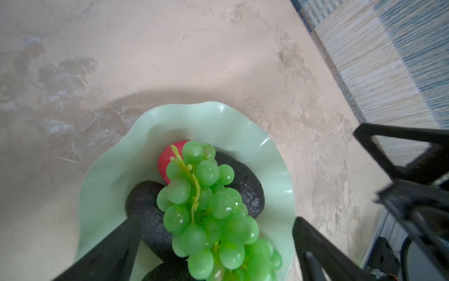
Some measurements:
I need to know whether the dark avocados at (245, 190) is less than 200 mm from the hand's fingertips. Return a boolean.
True
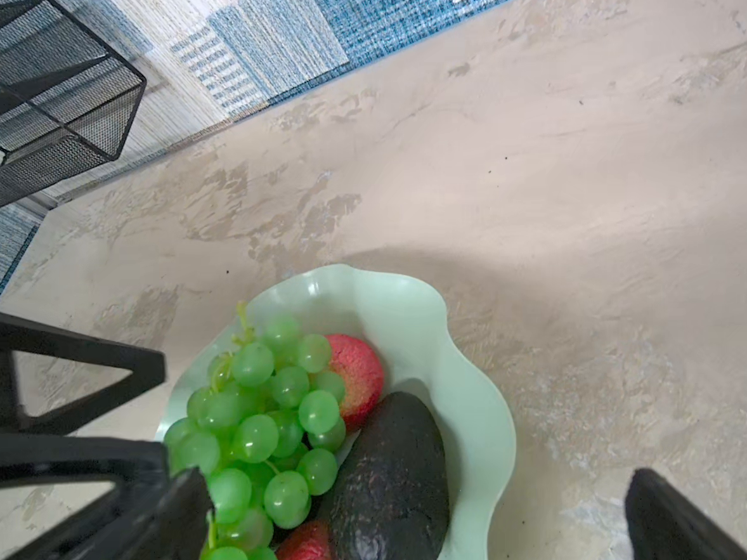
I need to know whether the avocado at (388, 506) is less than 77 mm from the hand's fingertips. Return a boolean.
False
